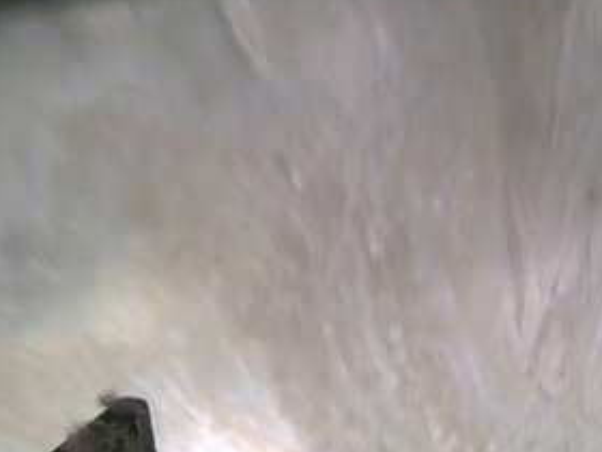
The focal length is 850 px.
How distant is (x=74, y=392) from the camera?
0.594 ft

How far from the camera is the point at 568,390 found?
0.892ft

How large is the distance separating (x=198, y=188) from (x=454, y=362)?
9.6cm

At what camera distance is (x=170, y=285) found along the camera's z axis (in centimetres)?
19.0

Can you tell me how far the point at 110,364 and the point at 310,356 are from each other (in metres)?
0.051

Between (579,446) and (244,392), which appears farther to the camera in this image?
(579,446)

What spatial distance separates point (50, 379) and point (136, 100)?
0.194 feet

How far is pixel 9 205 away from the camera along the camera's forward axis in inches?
6.68

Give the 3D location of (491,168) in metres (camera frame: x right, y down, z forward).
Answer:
(0.056, -0.017, 0.242)

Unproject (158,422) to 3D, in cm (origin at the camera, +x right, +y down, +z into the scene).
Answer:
(-3.0, 4.2, 19.2)

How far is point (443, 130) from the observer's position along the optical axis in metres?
0.230

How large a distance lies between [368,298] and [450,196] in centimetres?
3.8

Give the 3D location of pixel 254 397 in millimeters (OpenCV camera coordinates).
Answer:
(-10, 40, 205)

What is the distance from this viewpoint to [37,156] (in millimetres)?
172

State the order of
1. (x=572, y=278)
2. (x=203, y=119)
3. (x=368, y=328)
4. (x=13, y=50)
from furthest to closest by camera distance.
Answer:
(x=572, y=278) → (x=368, y=328) → (x=203, y=119) → (x=13, y=50)

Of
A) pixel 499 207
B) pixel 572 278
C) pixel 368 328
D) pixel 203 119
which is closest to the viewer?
pixel 203 119

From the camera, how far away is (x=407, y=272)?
0.228 meters

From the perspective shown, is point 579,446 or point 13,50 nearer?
point 13,50

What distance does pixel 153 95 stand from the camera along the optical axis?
0.183 meters

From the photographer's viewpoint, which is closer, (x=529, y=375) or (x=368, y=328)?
(x=368, y=328)

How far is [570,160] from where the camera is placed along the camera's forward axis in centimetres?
26.2

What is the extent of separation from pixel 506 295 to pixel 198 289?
0.332 ft

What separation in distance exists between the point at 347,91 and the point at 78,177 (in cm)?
7.0
